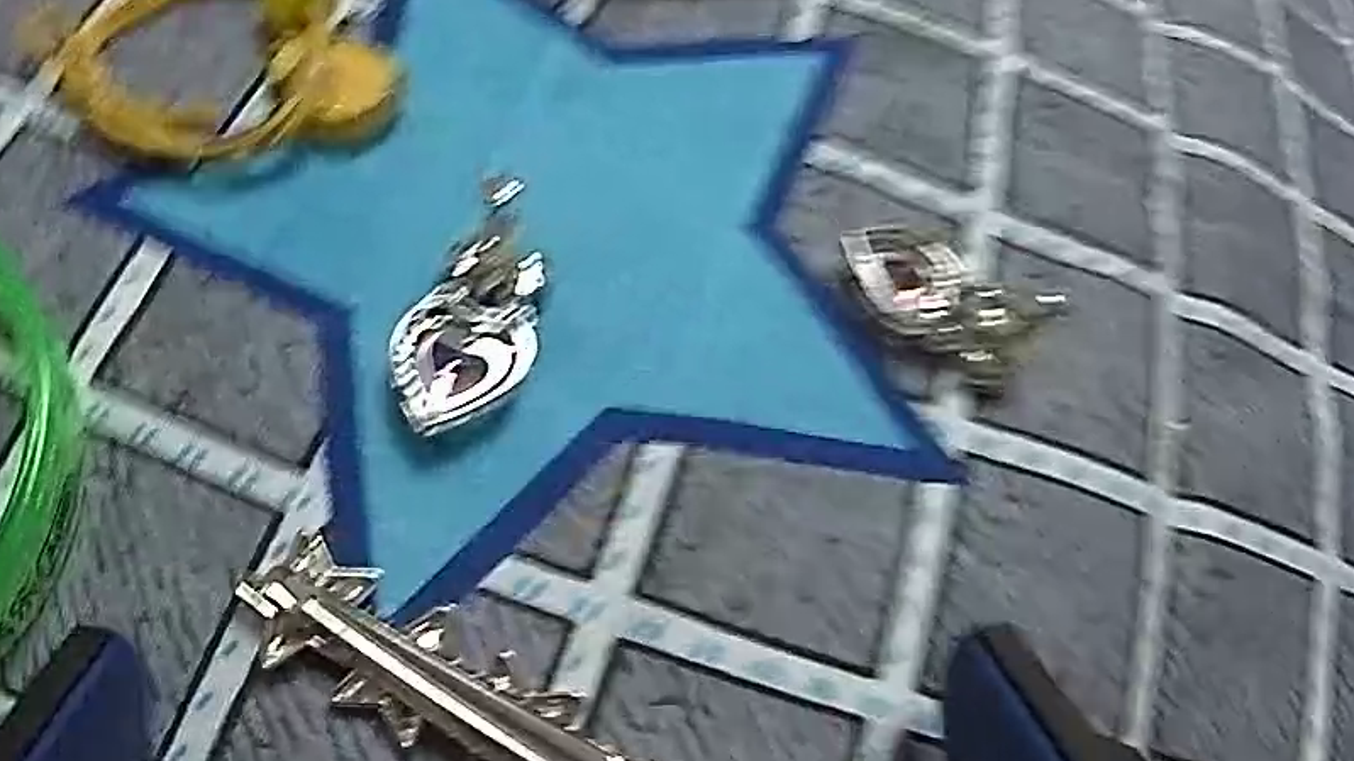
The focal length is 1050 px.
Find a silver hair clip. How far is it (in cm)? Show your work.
Location: (468, 339)
Endpoints: (434, 286), (537, 351)
Apparent size = √((537 − 434)² + (351 − 286)²) = 122 px
True size ≈ 1.7 cm
Depth = focal length × true size / apparent size = 1050 × 1.7 / 122 = 14.6 cm
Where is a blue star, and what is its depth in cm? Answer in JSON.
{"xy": [685, 324], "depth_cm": 15.0}
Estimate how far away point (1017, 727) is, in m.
0.088
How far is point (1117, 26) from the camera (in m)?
0.202
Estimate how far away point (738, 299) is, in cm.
15.3
